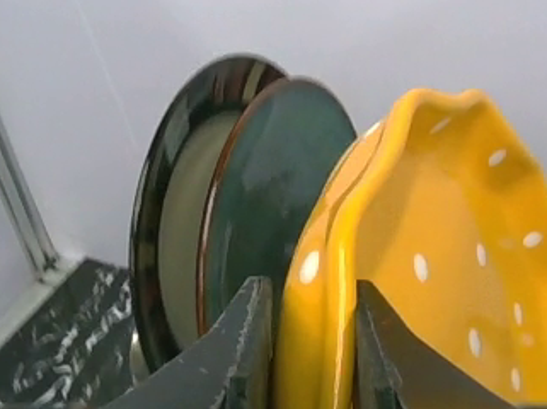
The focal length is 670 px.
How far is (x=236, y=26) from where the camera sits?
66.5 cm

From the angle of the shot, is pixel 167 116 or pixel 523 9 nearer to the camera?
pixel 167 116

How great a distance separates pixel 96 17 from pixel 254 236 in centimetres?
48.5

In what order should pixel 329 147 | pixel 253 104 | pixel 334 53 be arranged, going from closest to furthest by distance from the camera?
pixel 253 104
pixel 329 147
pixel 334 53

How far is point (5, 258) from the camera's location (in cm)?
101.4

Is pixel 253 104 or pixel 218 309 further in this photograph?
pixel 253 104

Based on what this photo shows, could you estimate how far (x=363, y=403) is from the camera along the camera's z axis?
0.078 metres

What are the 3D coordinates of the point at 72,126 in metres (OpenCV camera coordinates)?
(-0.256, -0.099, 0.870)

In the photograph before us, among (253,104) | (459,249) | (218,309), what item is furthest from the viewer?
(253,104)

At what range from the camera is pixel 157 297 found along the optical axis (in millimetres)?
322

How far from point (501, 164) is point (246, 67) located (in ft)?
0.610

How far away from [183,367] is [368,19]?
54.7 centimetres

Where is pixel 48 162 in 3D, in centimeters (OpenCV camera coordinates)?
(-30.9, -5.7, 94.1)

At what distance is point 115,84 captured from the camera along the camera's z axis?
2.592 feet

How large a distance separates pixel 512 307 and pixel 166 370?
193mm

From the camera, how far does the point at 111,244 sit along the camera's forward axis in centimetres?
100.0

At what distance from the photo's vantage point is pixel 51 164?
941mm

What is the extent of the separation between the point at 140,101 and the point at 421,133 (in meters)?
0.630

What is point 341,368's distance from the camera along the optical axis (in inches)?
4.56

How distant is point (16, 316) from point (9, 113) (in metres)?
0.285

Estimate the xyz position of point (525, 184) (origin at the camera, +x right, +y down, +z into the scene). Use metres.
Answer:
(0.094, -0.007, 0.244)

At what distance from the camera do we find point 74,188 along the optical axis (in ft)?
3.126
